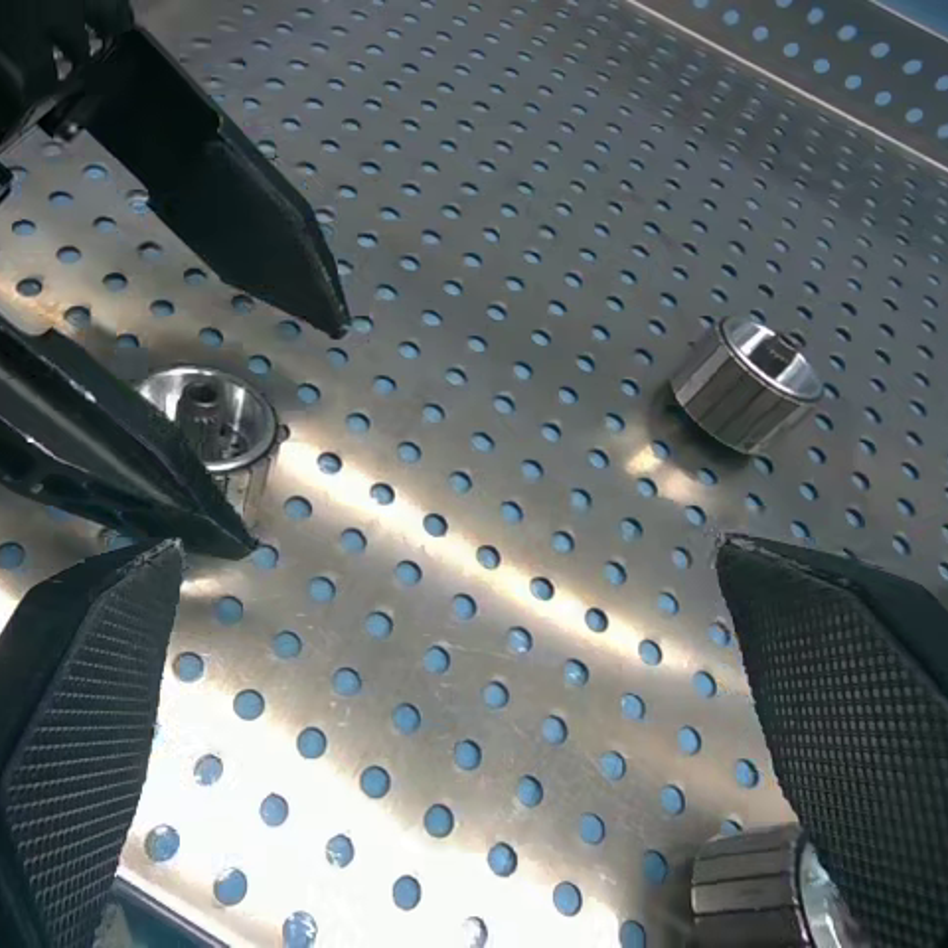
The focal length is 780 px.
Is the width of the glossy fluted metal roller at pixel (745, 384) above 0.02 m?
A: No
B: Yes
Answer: B
